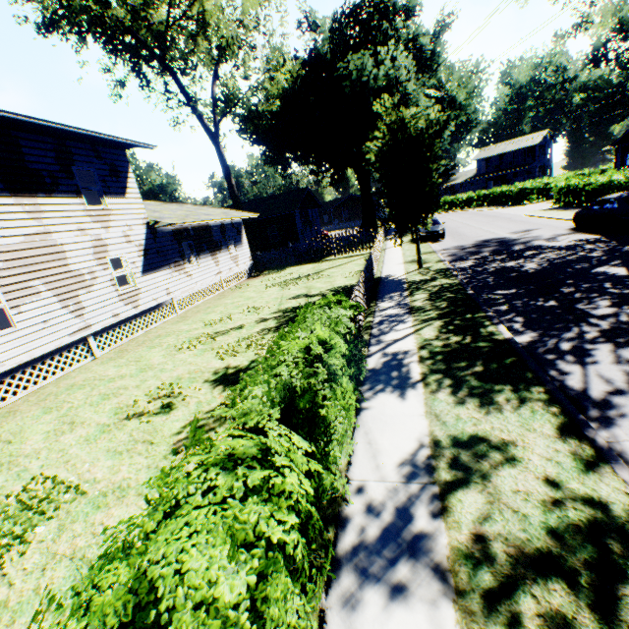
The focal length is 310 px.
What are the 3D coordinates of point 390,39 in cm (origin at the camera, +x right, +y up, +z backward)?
(797, 2874, -3291)

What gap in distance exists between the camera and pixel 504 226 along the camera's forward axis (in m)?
24.2

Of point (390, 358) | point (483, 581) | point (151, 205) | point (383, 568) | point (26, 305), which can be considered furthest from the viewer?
point (151, 205)

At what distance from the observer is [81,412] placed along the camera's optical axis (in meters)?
7.98

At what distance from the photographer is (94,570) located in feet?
6.69

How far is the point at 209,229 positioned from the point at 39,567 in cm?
1883

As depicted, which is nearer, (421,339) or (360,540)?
(360,540)

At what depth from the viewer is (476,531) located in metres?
3.27

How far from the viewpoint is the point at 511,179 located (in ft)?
195

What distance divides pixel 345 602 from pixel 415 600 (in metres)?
0.63

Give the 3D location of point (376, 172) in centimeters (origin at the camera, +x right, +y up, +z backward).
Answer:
(911, 2073, -4591)

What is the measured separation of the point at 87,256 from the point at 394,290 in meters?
12.1

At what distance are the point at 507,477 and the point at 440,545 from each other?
126cm

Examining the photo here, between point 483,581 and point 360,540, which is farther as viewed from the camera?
point 360,540

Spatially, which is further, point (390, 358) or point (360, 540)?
point (390, 358)

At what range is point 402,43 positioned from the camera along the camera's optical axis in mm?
34906

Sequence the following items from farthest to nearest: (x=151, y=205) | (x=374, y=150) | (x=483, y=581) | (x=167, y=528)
(x=151, y=205) → (x=374, y=150) → (x=483, y=581) → (x=167, y=528)

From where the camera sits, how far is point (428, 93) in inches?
1476

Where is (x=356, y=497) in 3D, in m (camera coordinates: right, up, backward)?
(0.52, -2.30, -3.94)

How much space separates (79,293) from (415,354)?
12073mm

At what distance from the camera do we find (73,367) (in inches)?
444

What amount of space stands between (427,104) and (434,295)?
30.9 meters

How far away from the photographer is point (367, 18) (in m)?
35.8
